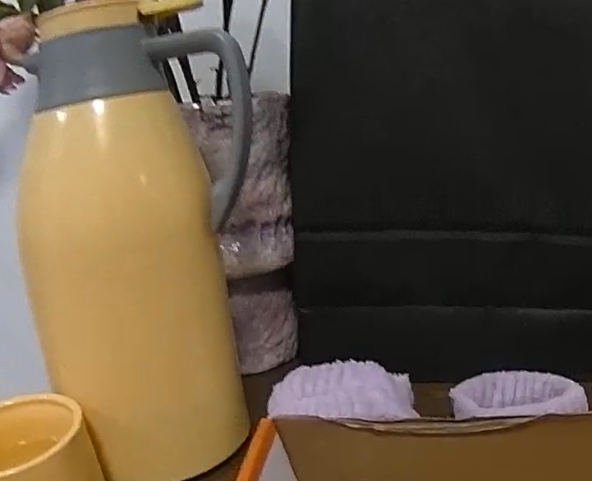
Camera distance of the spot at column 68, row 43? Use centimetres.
about 34 centimetres
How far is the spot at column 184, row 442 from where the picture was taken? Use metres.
about 0.37 metres
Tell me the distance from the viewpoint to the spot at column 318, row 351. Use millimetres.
about 509 millimetres
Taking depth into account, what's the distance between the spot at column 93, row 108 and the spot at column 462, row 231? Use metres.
about 0.28 metres
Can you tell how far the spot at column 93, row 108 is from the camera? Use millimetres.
about 346 millimetres
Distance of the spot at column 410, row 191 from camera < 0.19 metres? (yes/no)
no
